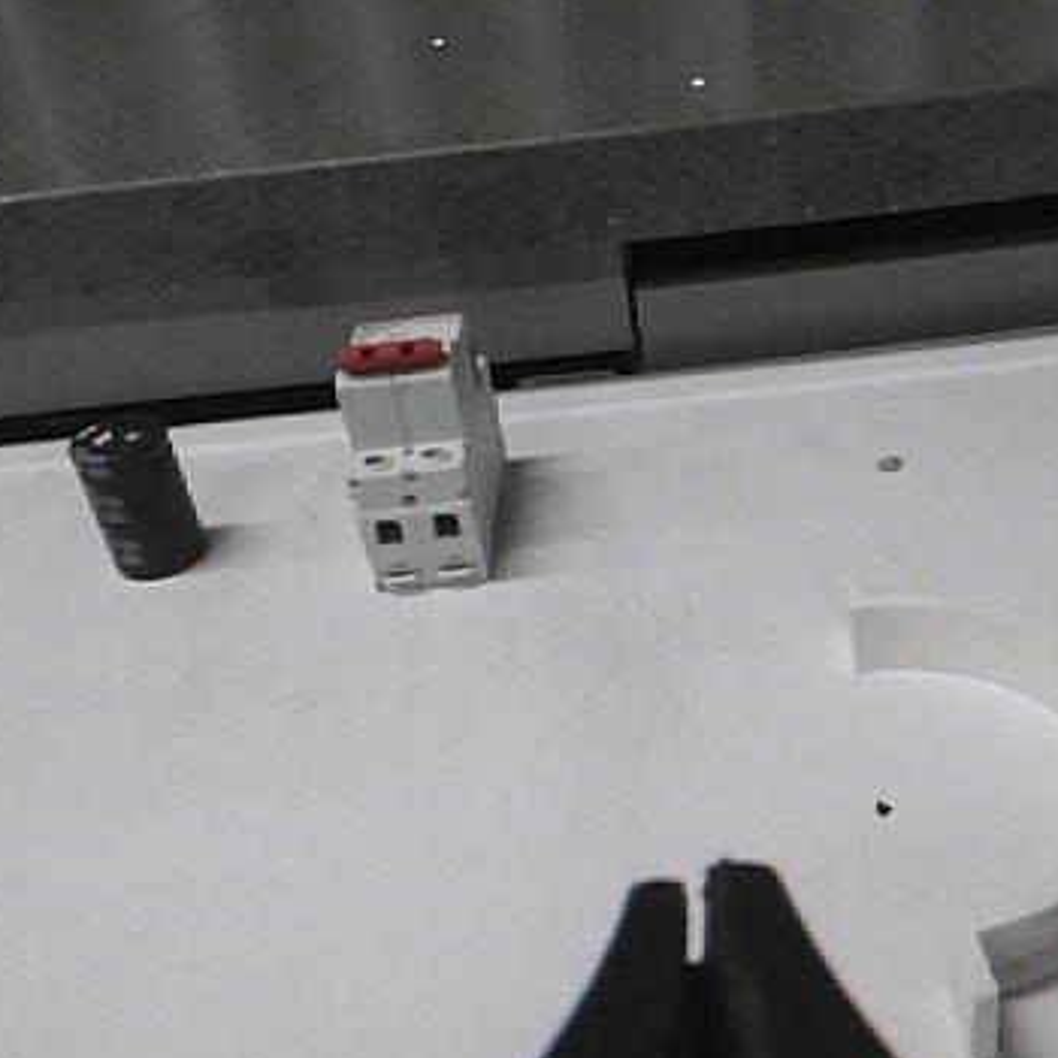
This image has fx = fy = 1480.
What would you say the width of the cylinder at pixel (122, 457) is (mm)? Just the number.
28
